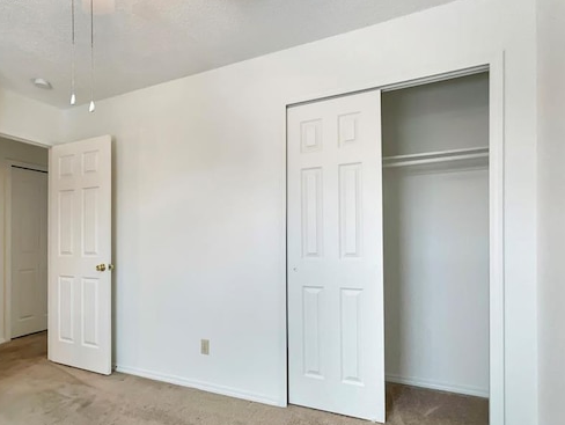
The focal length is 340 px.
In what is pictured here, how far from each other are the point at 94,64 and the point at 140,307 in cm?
195

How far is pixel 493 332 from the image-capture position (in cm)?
185

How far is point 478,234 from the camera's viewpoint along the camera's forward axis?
2680 mm

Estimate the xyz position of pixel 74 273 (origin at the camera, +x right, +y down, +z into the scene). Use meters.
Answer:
(-1.93, 0.57, 3.02)

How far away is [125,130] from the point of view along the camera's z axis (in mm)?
3045

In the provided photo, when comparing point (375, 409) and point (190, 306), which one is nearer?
point (375, 409)

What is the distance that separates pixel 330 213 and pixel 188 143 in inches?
51.1

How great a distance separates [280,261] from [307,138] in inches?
34.4

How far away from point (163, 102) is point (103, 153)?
28.0 inches

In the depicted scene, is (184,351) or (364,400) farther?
(184,351)

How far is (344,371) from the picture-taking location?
221 centimetres

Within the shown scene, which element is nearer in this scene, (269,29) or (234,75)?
(269,29)

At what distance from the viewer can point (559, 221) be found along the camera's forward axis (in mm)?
1593

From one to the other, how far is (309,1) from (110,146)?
6.58 feet

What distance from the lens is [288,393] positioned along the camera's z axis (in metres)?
2.33

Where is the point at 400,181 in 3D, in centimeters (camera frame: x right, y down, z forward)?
(96, -25, 293)

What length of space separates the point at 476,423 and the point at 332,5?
2664 millimetres

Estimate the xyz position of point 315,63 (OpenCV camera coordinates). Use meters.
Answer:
(0.21, -1.00, 2.40)

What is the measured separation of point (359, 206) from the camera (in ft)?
7.39

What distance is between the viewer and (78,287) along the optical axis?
9.84 feet

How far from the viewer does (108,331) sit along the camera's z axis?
281 centimetres
